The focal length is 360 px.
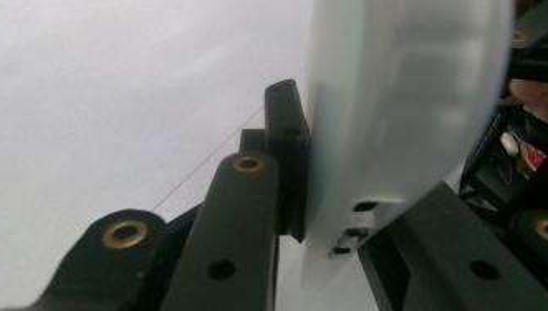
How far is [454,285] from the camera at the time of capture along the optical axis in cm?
5.1

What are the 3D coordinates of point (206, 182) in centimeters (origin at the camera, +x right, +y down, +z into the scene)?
(-4.6, 1.8, 24.4)

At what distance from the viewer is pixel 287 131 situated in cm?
8.9

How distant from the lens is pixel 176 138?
9.87 inches

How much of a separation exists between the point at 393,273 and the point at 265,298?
0.122 feet

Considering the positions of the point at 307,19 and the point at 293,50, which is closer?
the point at 293,50

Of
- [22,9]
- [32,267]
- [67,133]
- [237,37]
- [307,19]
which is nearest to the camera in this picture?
[32,267]

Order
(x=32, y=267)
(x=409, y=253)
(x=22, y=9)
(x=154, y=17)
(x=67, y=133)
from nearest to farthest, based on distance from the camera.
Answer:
(x=409, y=253) → (x=32, y=267) → (x=67, y=133) → (x=22, y=9) → (x=154, y=17)

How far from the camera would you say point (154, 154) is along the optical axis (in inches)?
9.35

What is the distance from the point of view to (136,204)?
216 millimetres

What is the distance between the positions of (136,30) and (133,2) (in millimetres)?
33

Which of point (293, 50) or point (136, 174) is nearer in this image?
point (136, 174)

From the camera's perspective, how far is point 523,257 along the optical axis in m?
0.061

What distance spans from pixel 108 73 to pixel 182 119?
0.061 m

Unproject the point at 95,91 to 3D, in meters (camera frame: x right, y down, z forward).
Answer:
(-0.120, -0.043, 0.242)

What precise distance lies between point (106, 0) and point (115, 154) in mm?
144

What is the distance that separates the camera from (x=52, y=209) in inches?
7.67

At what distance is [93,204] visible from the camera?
0.205 m

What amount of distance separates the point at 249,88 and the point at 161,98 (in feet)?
0.252

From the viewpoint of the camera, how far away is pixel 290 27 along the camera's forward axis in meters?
0.380

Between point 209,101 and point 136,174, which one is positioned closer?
point 136,174

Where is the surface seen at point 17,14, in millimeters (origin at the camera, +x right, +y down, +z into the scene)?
(-177, -98, 246)

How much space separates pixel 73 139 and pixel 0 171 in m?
0.040
